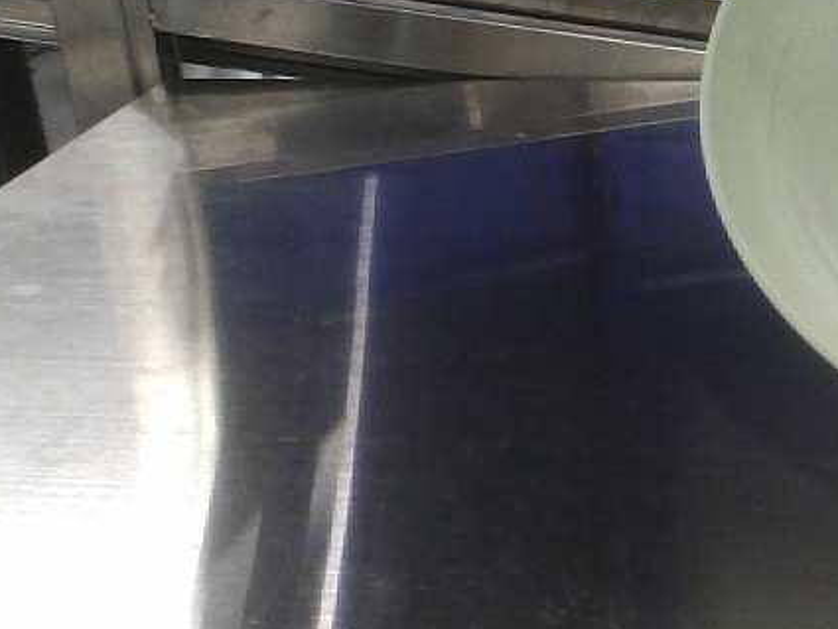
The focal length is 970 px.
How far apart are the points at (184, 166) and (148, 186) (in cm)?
2.9
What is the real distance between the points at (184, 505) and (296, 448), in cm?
3.7
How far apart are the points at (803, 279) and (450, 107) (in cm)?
45.1
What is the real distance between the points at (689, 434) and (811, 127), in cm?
10.5
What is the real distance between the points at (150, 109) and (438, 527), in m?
0.508
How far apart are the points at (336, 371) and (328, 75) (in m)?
0.446
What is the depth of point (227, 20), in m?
0.659
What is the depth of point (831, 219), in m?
0.274
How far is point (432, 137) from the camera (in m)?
0.692
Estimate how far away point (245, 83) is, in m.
0.755
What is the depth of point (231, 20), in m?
0.660
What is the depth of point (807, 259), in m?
0.267
